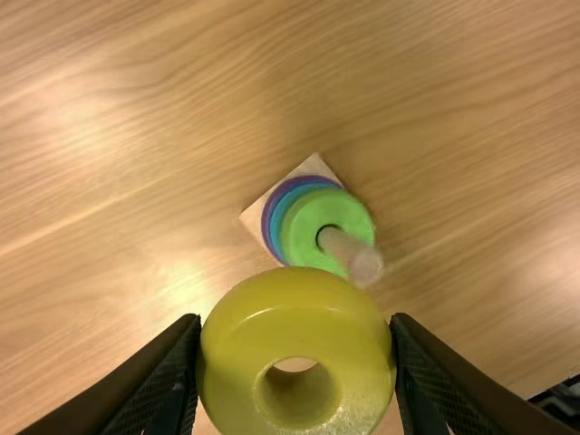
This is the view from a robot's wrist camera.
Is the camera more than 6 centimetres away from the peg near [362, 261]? Yes.
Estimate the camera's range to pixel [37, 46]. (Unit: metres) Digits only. 0.281
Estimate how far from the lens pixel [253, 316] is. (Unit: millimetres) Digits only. 77
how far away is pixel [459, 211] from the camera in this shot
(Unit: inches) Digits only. 12.9
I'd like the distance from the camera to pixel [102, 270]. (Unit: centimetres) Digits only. 30.2
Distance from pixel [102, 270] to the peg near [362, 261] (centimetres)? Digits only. 25.7
